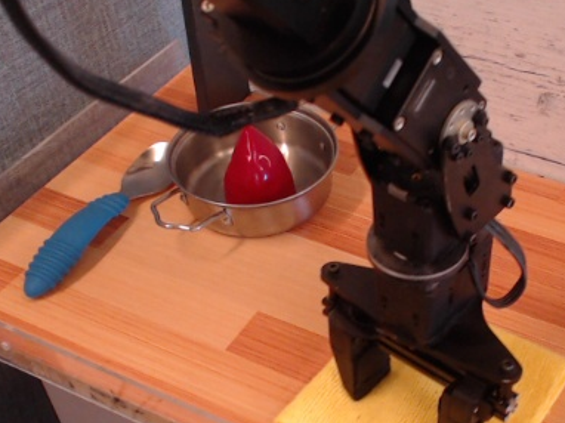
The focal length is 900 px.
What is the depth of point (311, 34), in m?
0.21
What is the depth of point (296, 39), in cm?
21.0
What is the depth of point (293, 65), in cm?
21.8
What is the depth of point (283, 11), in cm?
20.2
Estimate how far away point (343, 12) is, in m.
0.21
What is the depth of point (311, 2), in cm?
20.8
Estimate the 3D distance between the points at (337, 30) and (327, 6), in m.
0.006
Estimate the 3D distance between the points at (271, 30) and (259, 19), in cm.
0.5
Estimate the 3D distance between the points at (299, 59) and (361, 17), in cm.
1.8
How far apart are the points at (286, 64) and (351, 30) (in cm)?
1.8
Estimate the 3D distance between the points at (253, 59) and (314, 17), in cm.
2.2
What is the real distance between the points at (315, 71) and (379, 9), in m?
0.02
